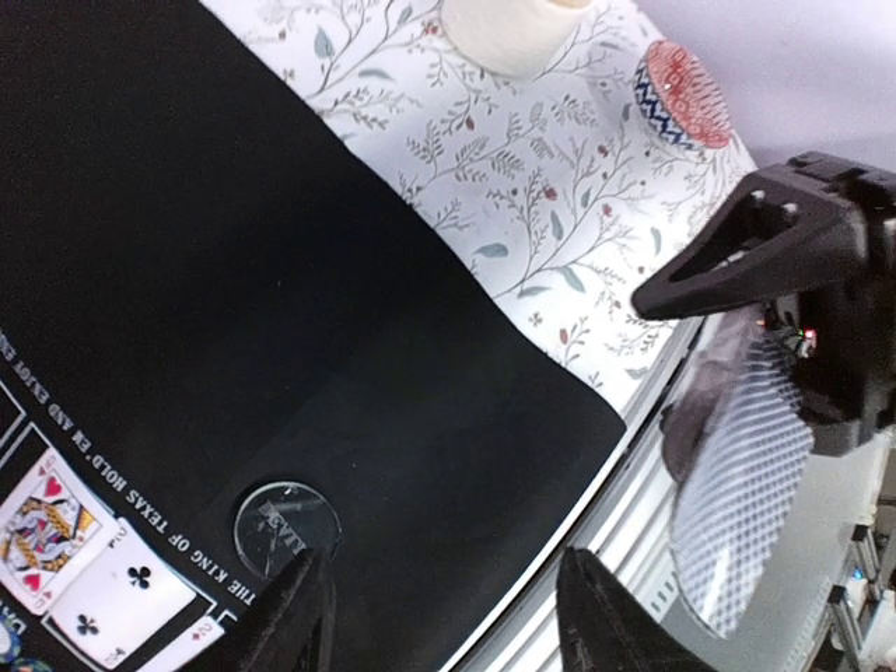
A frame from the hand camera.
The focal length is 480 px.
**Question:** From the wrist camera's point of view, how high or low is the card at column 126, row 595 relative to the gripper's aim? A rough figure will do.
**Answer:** 13 cm down.

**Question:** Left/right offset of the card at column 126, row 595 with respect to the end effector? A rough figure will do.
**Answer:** 18 cm left.

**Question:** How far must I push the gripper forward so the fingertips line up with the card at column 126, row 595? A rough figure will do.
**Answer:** ~5 cm.

